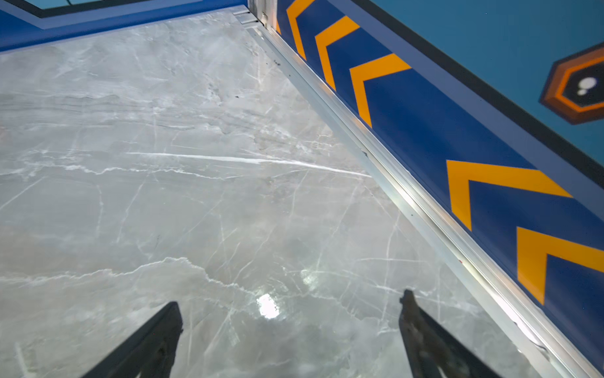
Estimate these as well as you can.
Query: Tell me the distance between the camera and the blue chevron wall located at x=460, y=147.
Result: About 0.228 m
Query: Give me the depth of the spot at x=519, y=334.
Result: About 0.178 m
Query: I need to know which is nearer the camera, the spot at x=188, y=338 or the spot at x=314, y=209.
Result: The spot at x=188, y=338
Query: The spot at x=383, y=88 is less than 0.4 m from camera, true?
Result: Yes
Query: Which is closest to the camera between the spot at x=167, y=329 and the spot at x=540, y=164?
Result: The spot at x=167, y=329
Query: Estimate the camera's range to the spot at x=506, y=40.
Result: About 0.168 m
